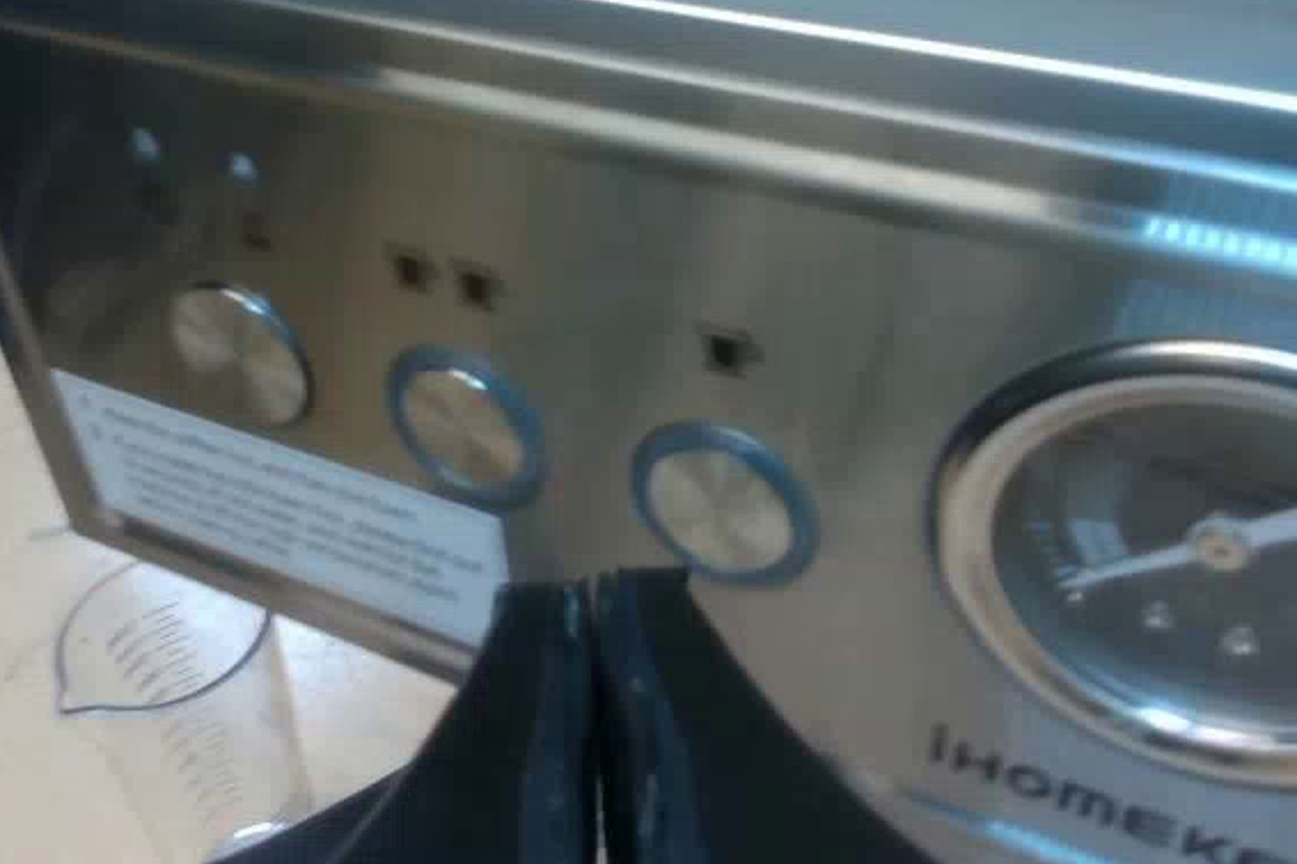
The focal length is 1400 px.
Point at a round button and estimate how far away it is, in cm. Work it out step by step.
Position in the image: (230, 335)
Endpoints: (183, 291), (303, 410)
Size in pixels = √((303 - 183)² + (410 - 291)²) = 169 px
Actual size ≈ 1.9 cm
Depth = focal length · actual size / size in pixels = 1400 · 1.9 / 169 = 15.7 cm
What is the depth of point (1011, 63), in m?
0.102
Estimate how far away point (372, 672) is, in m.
0.470
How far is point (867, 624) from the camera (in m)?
0.137
